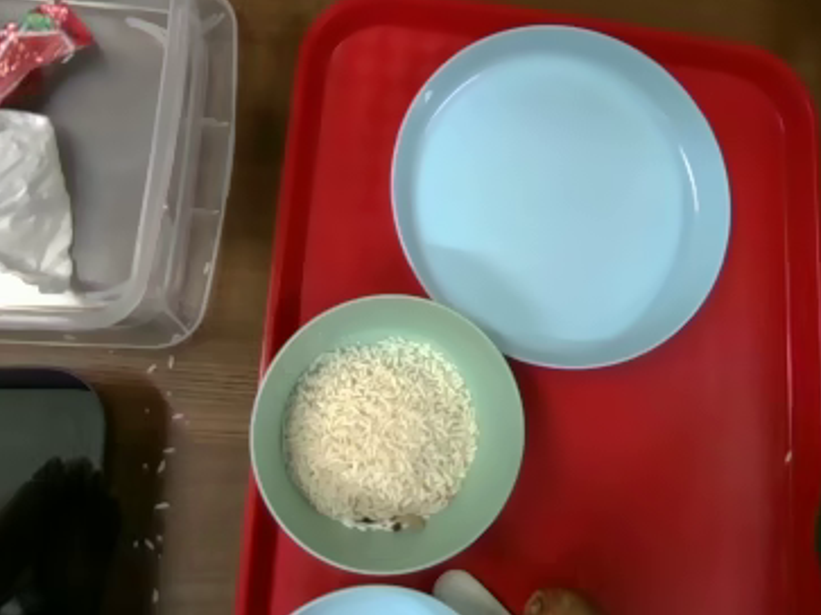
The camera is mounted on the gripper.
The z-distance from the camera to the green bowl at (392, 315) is 34.5 centimetres.
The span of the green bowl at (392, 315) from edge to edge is 12.0 centimetres.
